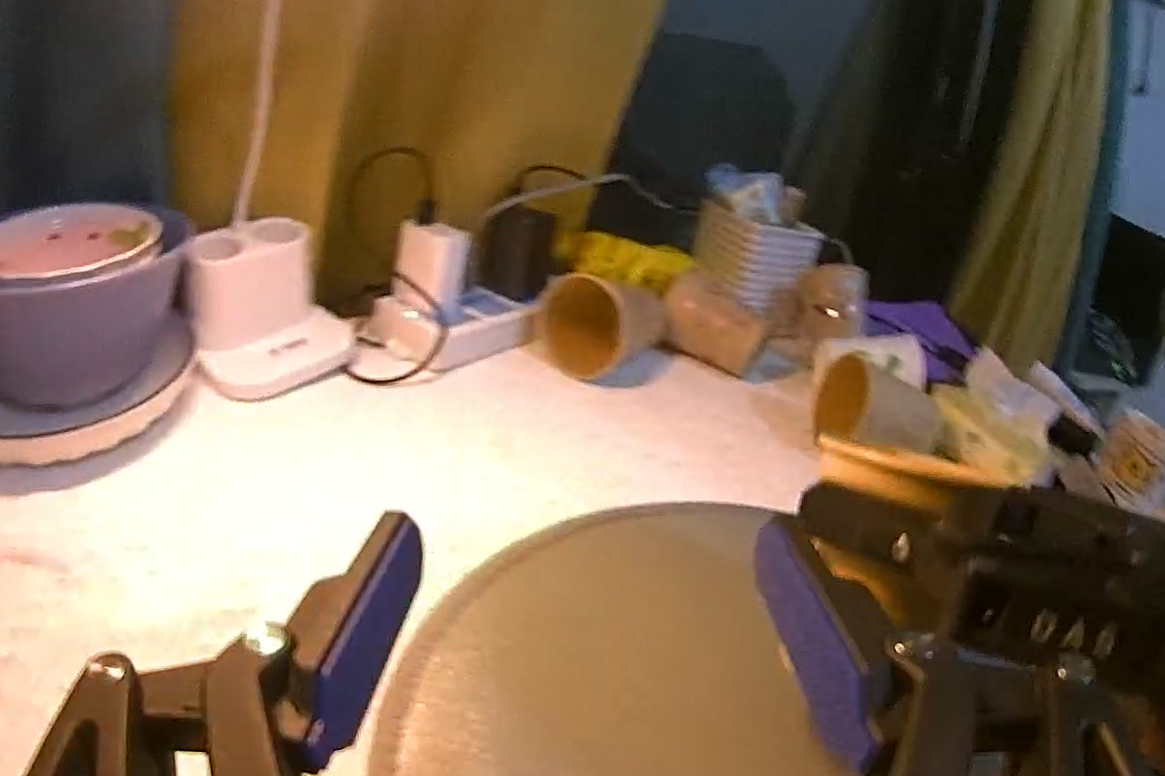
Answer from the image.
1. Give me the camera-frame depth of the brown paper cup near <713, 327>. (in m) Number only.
0.463
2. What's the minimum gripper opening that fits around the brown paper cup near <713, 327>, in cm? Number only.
6.0
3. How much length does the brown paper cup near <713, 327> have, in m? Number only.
0.086
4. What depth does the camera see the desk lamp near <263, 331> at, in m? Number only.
0.332
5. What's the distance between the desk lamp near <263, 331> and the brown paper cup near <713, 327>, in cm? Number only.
33.1
